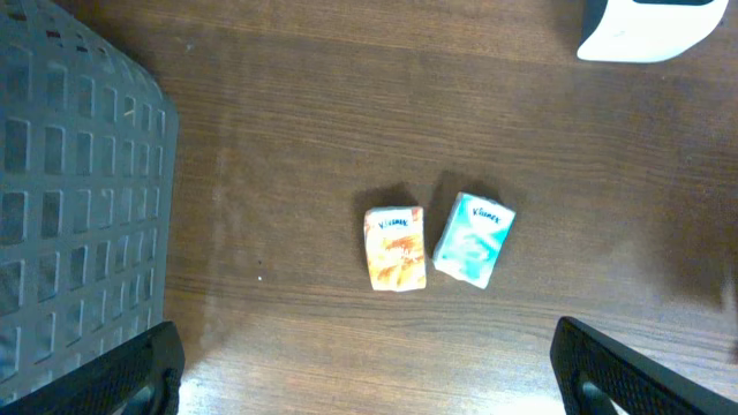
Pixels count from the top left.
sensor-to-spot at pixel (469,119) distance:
364 mm.
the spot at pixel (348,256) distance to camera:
375 mm.
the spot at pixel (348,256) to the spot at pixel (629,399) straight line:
316 mm.
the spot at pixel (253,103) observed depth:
371 mm.
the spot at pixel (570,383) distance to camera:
86 mm.
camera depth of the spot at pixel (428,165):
368 mm.
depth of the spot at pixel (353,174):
371 mm.
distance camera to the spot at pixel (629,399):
67 mm.
